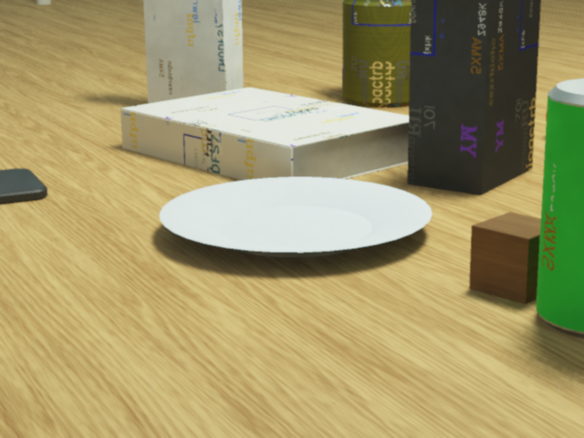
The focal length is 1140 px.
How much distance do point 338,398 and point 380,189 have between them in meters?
0.311

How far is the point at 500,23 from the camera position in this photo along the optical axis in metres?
0.812

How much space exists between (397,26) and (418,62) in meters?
0.311

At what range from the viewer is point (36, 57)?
1538 mm

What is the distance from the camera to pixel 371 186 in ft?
2.631

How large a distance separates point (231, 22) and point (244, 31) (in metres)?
0.686

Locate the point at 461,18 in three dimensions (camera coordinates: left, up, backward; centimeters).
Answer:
(-12.0, 14.2, -80.5)

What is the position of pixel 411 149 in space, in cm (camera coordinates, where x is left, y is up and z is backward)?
(-8.9, 5.2, -85.4)

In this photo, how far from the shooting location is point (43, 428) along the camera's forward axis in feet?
1.570

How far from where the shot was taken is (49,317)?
23.74 inches

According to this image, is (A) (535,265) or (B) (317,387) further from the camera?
(A) (535,265)

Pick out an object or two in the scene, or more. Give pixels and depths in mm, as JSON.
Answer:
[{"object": "book", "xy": [267, 135], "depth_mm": 871}, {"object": "block", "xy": [505, 256], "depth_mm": 616}]

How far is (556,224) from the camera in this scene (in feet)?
1.842

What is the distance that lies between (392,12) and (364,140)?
28.4 cm

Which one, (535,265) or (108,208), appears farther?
(108,208)

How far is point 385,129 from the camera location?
35.53 inches

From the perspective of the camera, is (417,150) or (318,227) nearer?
(318,227)

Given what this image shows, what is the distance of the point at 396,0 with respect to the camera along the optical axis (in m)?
1.132
